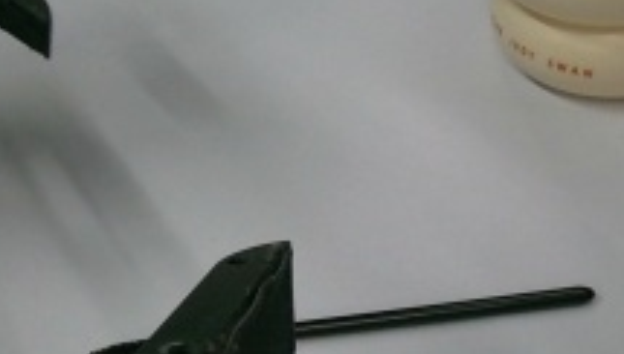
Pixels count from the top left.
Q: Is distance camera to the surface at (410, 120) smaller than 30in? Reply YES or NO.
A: YES
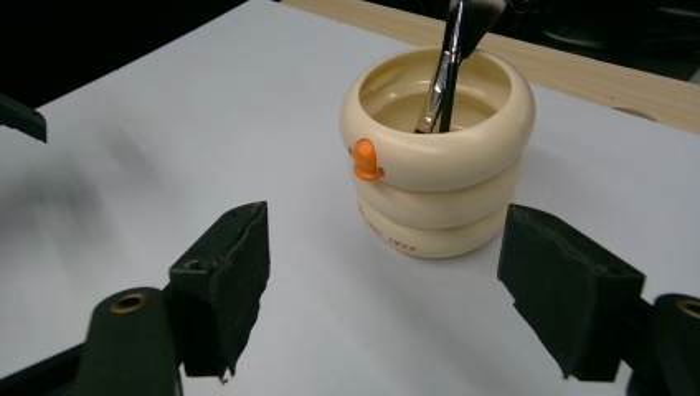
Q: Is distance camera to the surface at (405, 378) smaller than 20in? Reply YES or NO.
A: YES
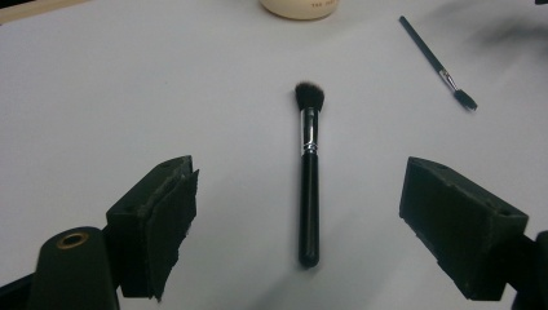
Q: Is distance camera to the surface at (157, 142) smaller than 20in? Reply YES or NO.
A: YES
